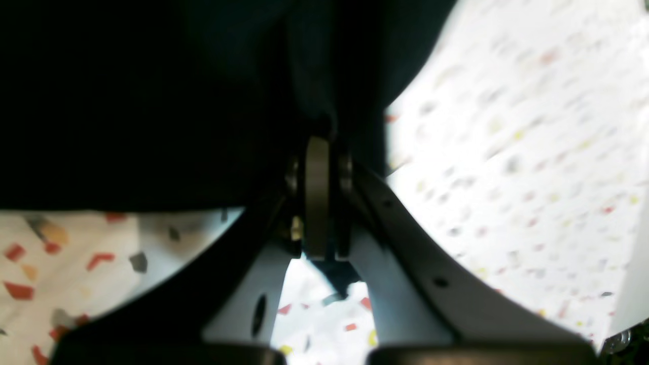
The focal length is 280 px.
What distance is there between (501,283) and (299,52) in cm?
23.3

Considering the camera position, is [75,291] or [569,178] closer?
[75,291]

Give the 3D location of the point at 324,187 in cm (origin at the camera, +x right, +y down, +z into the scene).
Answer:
(0.0, 0.2, 9.3)

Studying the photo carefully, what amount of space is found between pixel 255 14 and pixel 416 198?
13.9cm

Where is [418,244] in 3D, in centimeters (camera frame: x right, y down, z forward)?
(2.3, 1.5, 6.8)

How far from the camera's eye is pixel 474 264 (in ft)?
0.696

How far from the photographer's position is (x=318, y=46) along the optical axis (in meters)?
0.136

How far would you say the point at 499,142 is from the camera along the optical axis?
202 mm

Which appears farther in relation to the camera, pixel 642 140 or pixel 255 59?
pixel 642 140

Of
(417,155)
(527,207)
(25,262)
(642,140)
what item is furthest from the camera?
(642,140)

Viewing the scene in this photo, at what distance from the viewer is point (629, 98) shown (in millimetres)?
250

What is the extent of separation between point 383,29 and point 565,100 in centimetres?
17.8

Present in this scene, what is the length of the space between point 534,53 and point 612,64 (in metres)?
0.100

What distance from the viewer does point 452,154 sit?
0.618 feet

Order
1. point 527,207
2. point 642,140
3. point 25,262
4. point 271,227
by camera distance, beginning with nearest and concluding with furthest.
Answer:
point 271,227 < point 25,262 < point 527,207 < point 642,140

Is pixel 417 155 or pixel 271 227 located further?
pixel 417 155

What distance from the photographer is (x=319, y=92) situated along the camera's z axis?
0.462 ft

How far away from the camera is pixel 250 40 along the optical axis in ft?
0.406

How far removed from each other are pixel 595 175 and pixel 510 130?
0.122 metres

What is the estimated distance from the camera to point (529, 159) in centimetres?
21.6

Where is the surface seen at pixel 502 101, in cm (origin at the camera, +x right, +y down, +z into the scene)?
(12.7, -5.8, 19.6)

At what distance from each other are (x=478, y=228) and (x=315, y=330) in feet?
0.456

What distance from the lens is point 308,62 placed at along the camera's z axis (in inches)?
5.34
